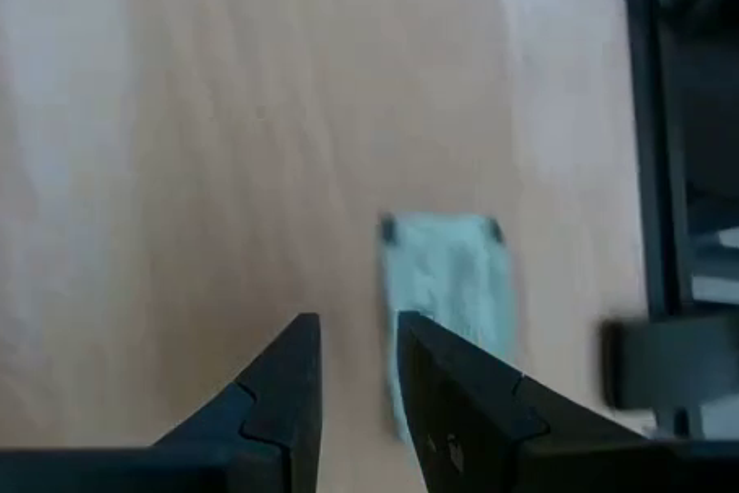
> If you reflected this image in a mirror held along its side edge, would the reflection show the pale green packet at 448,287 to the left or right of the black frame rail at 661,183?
right
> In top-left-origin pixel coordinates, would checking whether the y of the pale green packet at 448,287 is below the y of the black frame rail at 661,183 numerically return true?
no
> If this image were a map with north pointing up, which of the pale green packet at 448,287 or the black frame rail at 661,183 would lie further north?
the black frame rail
